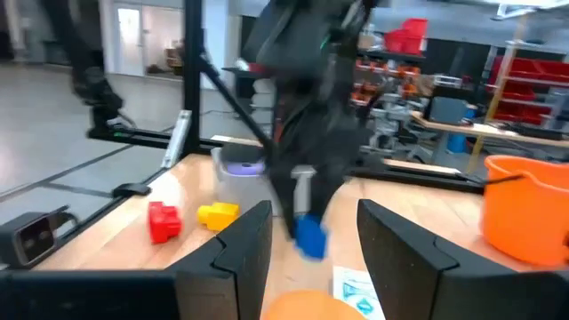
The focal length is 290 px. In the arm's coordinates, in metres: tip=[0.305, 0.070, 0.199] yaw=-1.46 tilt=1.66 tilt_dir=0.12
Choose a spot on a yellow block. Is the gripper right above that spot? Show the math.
Yellow block: at (218, 214)
Spot straight below the gripper: below the image
Gap right in the image ≈ -0.099 m
Gap up in the image ≈ 0.286 m
Image right, in the arm's axes = (cos(yaw), sin(yaw)) = (cos(-1.46), sin(-1.46)) = (0.111, -0.994)
Image up, in the arm's axes = (-sin(yaw), cos(yaw)) = (0.994, 0.111)
Move = gap right × image right + gap up × image up = -0.099 × (0.111, -0.994) + 0.286 × (0.994, 0.111) = (0.273, 0.130) m
Goal = tip + move = (0.305, 0.070) + (0.273, 0.130) = (0.578, 0.200) m
Length of the move = √(0.273² + 0.130²) = 0.302 m
Lined up (within 0.02 m)? 0.302 ≥ 0.02, so no
